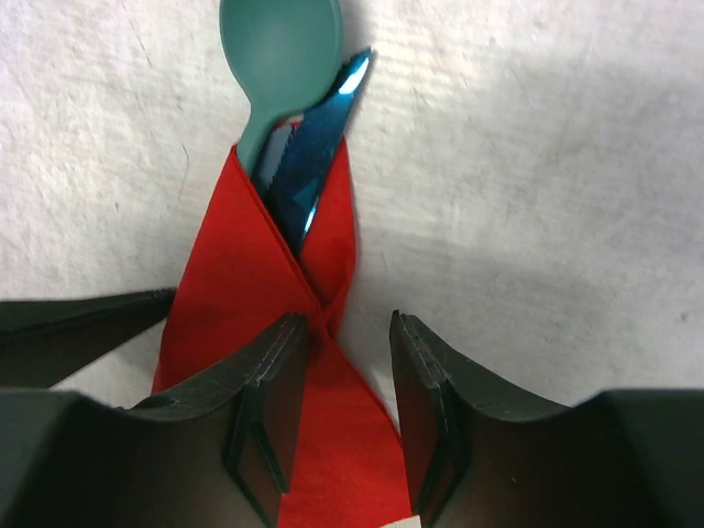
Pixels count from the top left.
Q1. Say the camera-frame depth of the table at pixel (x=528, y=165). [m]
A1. 0.124

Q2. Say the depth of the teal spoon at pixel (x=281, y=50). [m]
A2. 0.128

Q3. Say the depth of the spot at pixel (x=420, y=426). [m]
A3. 0.098

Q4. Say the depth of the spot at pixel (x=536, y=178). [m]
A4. 0.125

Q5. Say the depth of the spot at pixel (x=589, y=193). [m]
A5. 0.122

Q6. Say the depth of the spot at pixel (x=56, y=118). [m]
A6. 0.172

